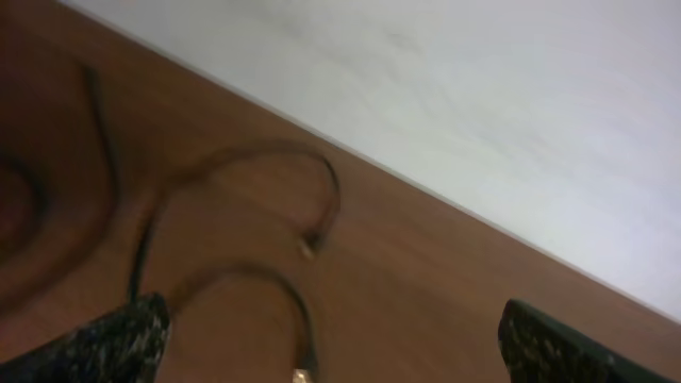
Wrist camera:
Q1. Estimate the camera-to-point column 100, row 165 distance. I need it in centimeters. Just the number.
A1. 35.8

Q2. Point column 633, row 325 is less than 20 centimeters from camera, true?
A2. nope

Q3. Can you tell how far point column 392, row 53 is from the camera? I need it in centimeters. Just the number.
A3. 38.1

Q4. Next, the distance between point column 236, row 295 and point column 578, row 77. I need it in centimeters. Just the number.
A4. 39.4

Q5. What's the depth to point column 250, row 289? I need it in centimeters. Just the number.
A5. 33.5

